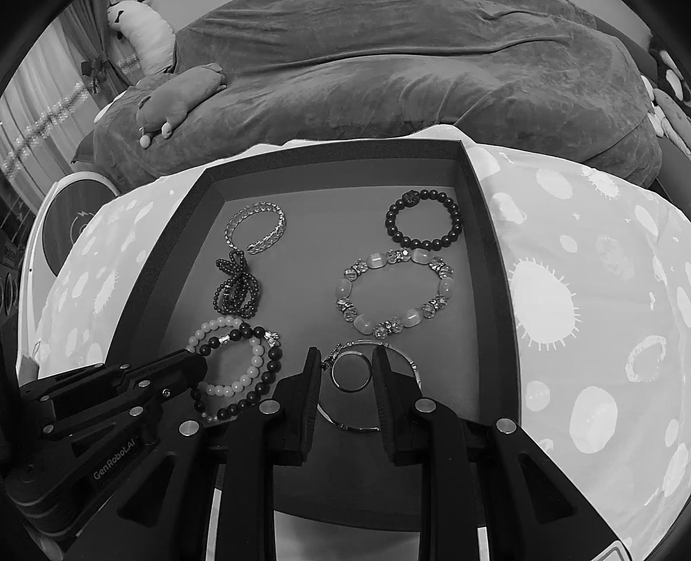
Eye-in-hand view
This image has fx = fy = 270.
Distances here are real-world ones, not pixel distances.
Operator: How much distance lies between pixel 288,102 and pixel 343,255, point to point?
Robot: 0.644 metres.
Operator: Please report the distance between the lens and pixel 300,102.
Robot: 0.577 metres.
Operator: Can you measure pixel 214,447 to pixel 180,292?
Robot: 0.184 metres.
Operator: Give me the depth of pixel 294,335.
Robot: 0.168 metres.
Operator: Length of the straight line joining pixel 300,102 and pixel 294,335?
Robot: 0.676 metres.
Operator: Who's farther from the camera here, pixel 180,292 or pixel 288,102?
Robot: Pixel 288,102.
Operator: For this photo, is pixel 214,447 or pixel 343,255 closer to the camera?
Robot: Pixel 214,447.
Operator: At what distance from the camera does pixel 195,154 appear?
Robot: 0.698 metres.
